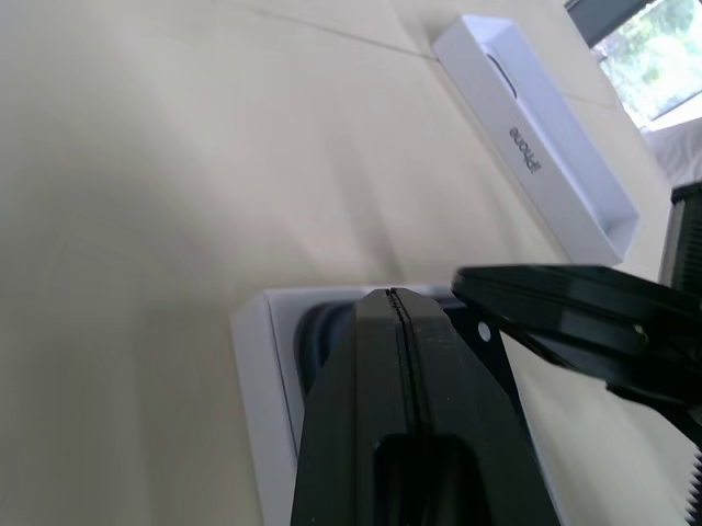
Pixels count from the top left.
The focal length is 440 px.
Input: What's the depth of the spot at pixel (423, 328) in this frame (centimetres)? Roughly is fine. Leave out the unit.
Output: 8
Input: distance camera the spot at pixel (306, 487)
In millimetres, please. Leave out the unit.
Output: 56
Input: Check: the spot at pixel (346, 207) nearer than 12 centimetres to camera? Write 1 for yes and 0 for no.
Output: 0
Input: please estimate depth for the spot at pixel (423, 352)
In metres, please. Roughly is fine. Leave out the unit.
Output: 0.07
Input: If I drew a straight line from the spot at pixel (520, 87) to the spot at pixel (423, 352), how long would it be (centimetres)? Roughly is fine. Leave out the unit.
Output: 32
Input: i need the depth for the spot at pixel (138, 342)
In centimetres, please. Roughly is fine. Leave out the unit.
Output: 10
